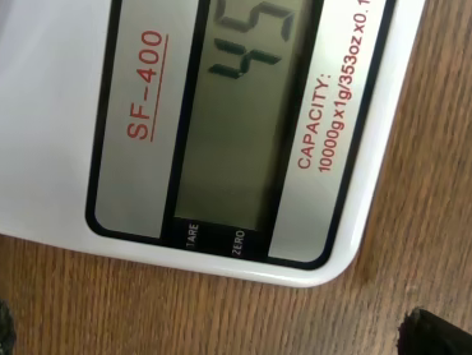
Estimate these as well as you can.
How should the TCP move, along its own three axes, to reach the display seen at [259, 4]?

Move the gripper 1.0 centimeters right, 6.8 centimeters up and 2.0 centimeters forward.

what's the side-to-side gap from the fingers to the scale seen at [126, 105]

It's 1.7 centimeters left.

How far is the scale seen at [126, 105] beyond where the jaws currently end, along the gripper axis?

Around 1.5 centimeters to go.

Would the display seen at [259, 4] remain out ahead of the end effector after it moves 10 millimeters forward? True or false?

True

